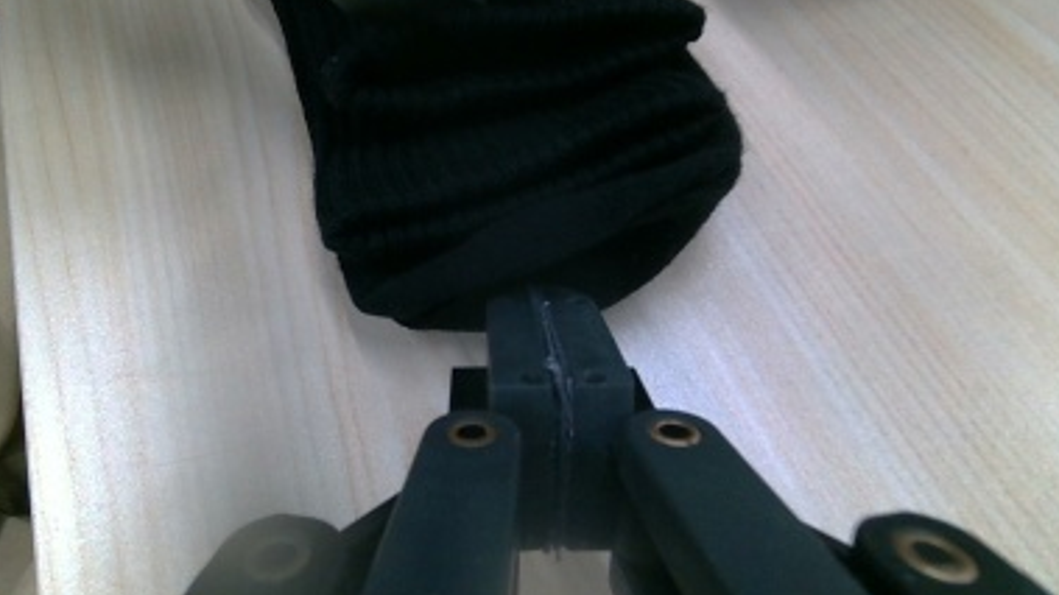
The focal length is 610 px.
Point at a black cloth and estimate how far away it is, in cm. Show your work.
Location: (613, 143)
Edges: (314, 146), (739, 146)
Apparent span = 739 - 314 = 425 px
Actual span ≈ 7.5 cm
Distance from the camera = focal length * actual span / apparent span = 610 * 7.5 / 425 = 10.8 cm
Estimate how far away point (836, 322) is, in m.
0.113
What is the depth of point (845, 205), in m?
0.123
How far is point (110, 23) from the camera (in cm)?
16.8
